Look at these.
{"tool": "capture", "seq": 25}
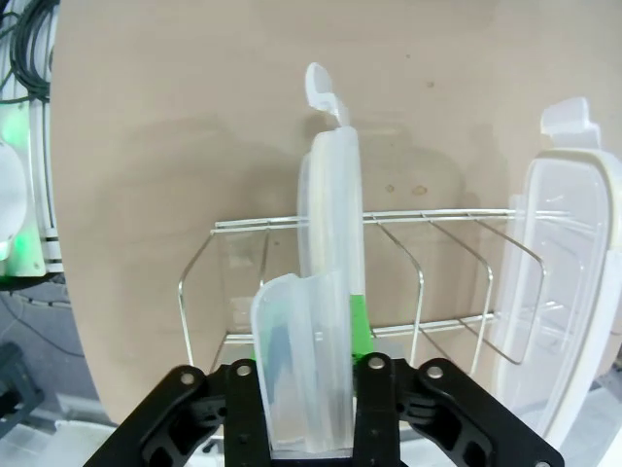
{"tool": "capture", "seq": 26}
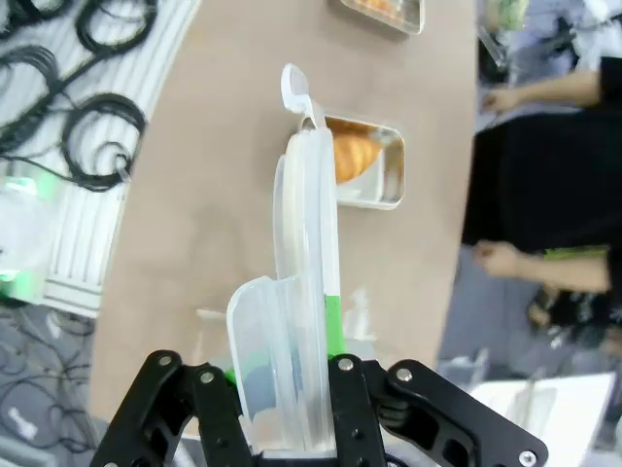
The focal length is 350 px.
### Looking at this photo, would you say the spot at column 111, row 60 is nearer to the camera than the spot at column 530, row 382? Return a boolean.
True

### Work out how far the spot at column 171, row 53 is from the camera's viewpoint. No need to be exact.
~59 cm.

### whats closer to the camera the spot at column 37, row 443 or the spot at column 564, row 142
The spot at column 564, row 142.

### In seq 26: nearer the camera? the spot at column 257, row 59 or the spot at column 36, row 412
The spot at column 257, row 59.

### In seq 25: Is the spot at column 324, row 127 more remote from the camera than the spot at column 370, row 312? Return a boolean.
False

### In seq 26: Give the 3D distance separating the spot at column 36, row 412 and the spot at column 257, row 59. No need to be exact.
~160 cm.

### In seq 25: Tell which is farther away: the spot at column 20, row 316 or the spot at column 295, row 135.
The spot at column 20, row 316.

